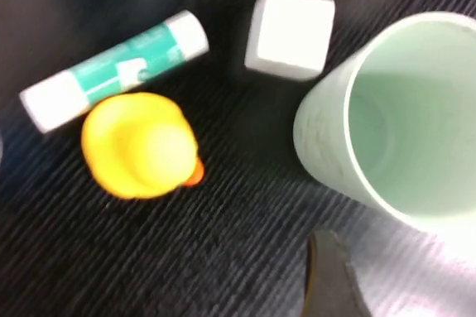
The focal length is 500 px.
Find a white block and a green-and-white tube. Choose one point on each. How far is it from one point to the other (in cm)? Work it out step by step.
White block: at (290, 31), depth ~ 23.0 cm
Green-and-white tube: at (117, 71), depth ~ 22.6 cm
Difference in the image plane ~ 8.0 cm
Depth difference = 23.0 - 22.6 = 0.4 cm
Total distance = sqrt(difference in the image plane**2 + depth difference**2) = sqrt(8.0**2 + 0.4**2) = 8.0 cm
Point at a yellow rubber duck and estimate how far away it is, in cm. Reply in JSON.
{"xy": [137, 146], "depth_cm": 20.4}
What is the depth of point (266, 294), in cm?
24.8
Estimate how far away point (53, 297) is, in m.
0.23
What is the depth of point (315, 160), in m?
0.22
